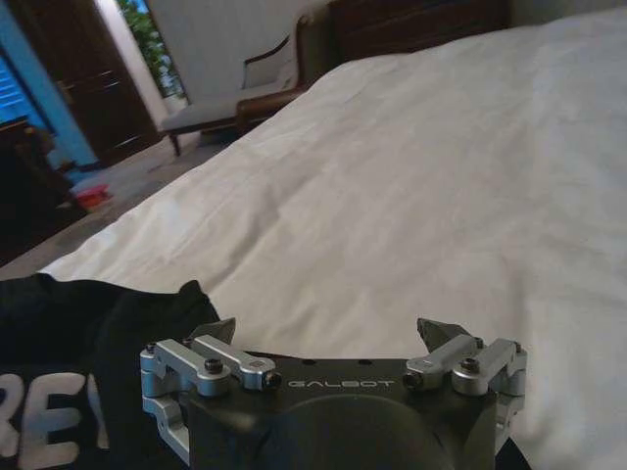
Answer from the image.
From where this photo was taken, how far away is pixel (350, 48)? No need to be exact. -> I'd estimate 275 centimeters.
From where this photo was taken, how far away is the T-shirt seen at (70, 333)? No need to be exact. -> I'd estimate 31 centimeters.
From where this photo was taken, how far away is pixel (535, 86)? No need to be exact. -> I'd estimate 61 centimeters.
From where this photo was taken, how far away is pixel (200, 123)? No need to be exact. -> I'd estimate 345 centimeters.
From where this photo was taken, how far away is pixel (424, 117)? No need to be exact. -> I'd estimate 65 centimeters.
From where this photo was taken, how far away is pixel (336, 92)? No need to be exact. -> I'd estimate 102 centimeters.
